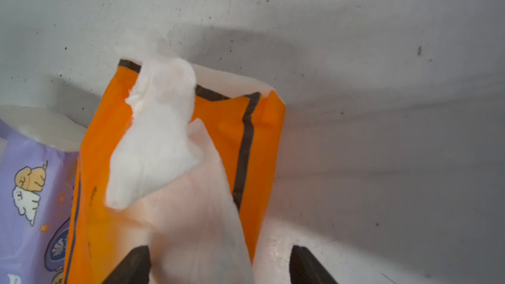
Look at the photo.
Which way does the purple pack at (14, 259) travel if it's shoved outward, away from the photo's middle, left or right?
Left.
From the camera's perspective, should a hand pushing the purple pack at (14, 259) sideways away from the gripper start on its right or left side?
Right.
